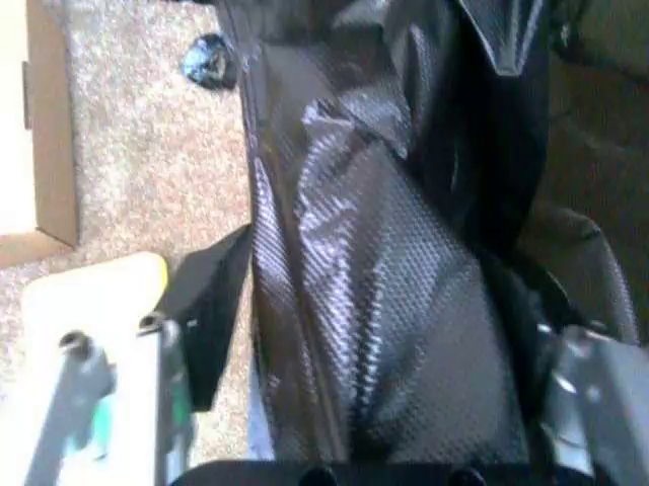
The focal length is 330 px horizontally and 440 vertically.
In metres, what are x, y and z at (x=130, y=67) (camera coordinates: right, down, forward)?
(-0.208, -0.145, 0.352)

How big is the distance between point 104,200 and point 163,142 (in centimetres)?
7.2

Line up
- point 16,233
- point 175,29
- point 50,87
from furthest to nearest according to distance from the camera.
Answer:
point 175,29 → point 50,87 → point 16,233

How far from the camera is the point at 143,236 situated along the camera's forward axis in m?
0.322

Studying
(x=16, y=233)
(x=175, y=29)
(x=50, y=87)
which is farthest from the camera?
(x=175, y=29)

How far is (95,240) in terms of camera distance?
0.313 meters

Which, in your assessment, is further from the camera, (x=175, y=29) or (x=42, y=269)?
(x=175, y=29)

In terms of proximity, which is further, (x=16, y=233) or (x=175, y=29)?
(x=175, y=29)

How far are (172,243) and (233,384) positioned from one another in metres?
0.120

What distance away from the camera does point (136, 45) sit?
14.00 inches

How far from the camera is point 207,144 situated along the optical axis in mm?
350

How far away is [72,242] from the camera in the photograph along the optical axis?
30.1 centimetres

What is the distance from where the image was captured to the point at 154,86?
35.2 centimetres

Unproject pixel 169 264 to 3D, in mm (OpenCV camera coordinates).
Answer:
(-148, 14, 318)

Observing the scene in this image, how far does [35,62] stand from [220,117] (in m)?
0.160

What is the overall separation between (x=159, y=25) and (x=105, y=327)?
0.825ft

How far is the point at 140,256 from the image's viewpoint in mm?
286

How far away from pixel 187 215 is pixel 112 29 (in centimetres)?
18.0

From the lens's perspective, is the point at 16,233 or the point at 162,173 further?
the point at 162,173

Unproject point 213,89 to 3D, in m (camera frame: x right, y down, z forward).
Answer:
(-0.120, -0.129, 0.360)

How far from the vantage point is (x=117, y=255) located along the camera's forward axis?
313mm

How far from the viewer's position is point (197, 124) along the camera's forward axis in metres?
0.352

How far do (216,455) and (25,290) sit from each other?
0.189 m
